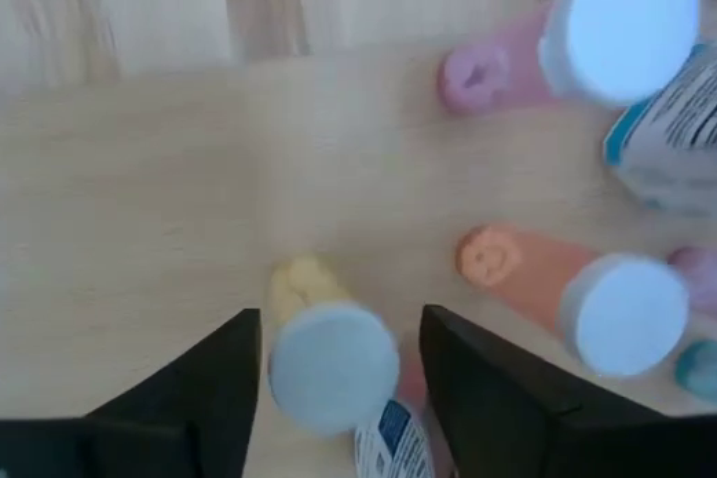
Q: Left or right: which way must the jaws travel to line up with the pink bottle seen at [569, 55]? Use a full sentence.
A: To reach the pink bottle seen at [569, 55], the hand has to go right.
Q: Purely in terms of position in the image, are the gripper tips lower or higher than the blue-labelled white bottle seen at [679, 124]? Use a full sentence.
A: In the image, the gripper tips appear lower than the blue-labelled white bottle seen at [679, 124].
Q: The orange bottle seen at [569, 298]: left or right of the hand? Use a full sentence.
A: To line up with the orange bottle seen at [569, 298], the gripper must shift right.
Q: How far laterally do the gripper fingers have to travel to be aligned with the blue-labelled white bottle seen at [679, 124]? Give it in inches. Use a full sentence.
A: Lining my fingers up with the blue-labelled white bottle seen at [679, 124] takes a sideways move of 3.8in right.
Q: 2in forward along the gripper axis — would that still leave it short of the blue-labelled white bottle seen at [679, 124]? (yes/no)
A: No
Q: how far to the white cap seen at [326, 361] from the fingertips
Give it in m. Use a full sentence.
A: From the end effector fingertips to the white cap seen at [326, 361] it is 0.022m.
